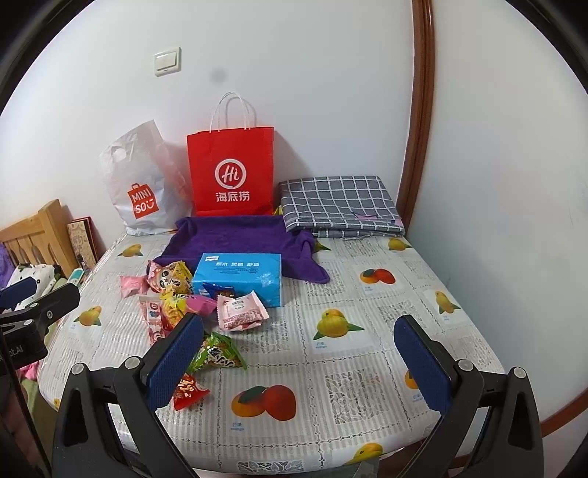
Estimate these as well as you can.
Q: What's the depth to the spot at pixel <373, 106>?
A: 580 mm
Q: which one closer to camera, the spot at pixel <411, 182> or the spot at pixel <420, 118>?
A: the spot at pixel <420, 118>
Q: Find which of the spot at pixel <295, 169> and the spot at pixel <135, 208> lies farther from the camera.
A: the spot at pixel <295, 169>
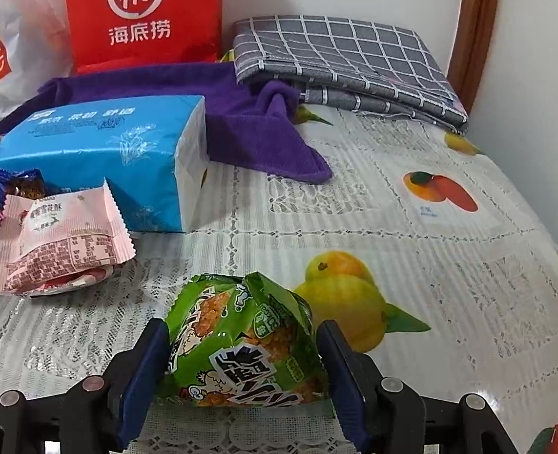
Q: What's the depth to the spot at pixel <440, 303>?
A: 153 mm
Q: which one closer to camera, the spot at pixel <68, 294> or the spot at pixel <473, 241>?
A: the spot at pixel <68, 294>
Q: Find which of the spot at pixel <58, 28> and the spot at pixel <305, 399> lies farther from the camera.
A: the spot at pixel <58, 28>
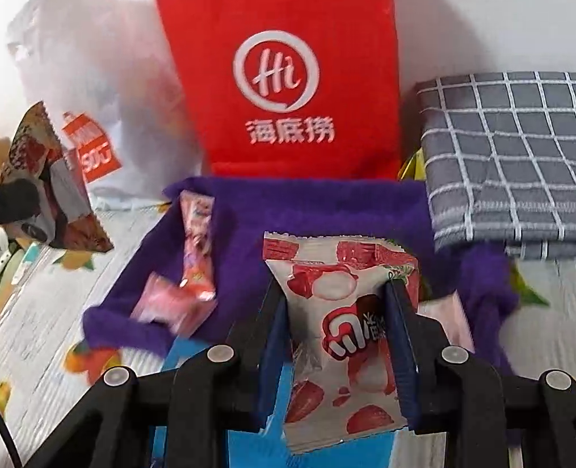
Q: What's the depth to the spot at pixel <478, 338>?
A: 214 mm
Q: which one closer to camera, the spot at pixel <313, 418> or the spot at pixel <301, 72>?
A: the spot at pixel <313, 418>
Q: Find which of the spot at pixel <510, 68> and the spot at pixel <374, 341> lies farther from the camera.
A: the spot at pixel <510, 68>
